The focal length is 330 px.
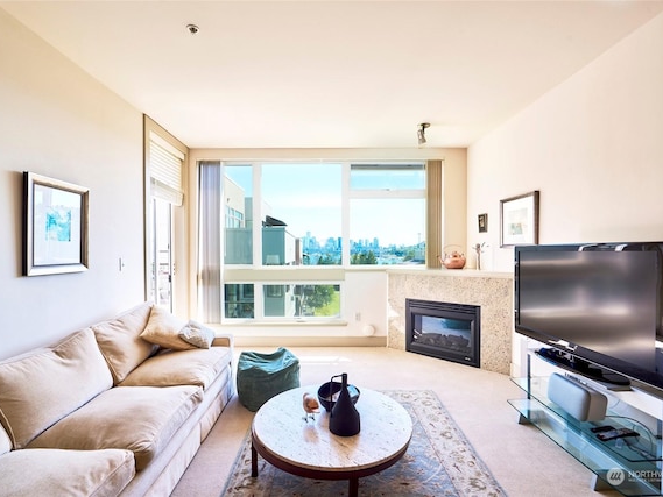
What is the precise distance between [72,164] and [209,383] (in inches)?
71.6

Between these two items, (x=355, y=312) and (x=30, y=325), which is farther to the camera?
(x=355, y=312)

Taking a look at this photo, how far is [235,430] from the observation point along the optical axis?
2361 millimetres

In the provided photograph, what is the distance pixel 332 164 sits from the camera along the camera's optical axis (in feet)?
14.8

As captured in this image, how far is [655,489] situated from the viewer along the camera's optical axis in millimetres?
1607

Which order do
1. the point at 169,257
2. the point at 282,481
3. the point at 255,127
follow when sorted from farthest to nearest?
the point at 169,257 → the point at 255,127 → the point at 282,481

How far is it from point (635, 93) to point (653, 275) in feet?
3.81

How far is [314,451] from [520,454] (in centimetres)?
143

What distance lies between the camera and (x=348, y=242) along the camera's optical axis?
450cm

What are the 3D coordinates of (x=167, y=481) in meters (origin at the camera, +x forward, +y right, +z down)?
(1.67, -0.86, 1.22)

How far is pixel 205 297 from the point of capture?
431 centimetres

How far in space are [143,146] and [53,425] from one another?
8.24 ft

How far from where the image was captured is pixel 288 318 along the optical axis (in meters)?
4.47

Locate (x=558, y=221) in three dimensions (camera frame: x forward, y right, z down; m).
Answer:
(2.73, 1.85, -0.22)

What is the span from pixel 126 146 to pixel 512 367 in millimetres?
4308

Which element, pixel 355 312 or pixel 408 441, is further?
pixel 355 312

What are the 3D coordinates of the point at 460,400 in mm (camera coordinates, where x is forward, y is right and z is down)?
(2846, 1106, 1313)

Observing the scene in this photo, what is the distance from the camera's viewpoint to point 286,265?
4465 mm

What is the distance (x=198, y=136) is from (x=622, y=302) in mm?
4032

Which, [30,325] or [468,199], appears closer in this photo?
[30,325]

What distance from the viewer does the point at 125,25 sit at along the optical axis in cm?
185

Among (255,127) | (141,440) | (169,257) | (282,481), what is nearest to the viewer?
(141,440)

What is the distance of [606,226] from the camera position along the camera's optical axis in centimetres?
226
